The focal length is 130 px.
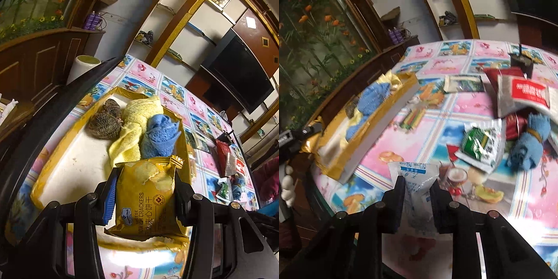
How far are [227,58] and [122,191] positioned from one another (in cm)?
177.1

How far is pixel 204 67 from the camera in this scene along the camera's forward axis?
126.4cm

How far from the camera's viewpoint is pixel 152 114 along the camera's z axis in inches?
9.80

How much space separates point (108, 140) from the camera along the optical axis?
0.733ft

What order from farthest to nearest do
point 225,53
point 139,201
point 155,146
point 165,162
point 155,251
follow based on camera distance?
point 225,53, point 155,146, point 155,251, point 165,162, point 139,201

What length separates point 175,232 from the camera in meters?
0.070

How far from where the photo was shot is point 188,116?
472 millimetres

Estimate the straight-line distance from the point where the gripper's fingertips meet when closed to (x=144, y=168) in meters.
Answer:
0.034

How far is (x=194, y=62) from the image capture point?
1357 millimetres

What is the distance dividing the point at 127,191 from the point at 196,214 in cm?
5.0

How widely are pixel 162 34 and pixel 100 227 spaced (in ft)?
5.301

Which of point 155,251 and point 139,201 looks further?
point 155,251

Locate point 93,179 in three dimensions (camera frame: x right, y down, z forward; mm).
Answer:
(-65, 55, 170)

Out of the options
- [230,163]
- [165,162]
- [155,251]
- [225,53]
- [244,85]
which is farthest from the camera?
[244,85]

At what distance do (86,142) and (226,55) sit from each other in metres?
1.726

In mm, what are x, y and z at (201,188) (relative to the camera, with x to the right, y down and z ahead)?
(139, 112, 262)

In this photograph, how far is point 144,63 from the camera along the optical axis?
21.28 inches

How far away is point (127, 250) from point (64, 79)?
1.550 m

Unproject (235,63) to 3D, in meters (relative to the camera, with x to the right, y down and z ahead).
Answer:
(1.174, -0.947, 1.105)

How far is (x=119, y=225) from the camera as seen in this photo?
78 millimetres

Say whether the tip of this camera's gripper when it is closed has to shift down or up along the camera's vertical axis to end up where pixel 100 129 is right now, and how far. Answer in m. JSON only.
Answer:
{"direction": "up", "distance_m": 0.051}

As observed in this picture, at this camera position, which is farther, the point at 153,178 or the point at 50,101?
the point at 50,101

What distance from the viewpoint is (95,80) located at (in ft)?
1.061

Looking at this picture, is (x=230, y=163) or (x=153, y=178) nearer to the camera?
(x=153, y=178)

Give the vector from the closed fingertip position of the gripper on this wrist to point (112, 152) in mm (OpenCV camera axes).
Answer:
(-47, -16, 76)

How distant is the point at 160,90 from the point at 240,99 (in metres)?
1.710

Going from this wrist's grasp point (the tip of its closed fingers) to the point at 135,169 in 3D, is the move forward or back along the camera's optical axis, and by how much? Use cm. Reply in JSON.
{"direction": "back", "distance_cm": 3.0}
